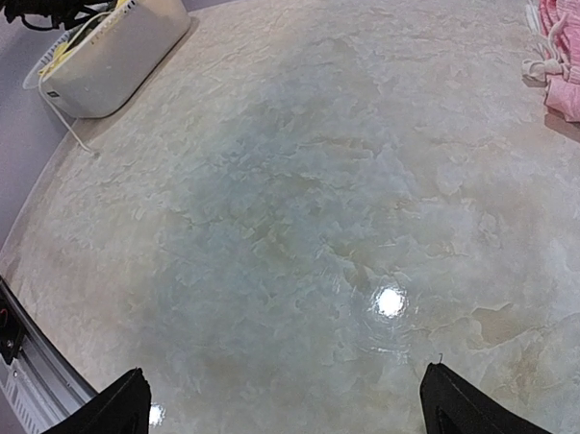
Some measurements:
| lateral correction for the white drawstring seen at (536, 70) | right |
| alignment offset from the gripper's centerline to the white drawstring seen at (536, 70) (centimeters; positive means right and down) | 26.1, -12.8 |
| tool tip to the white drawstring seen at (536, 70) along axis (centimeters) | 22.1 |
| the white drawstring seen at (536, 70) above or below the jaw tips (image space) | above |
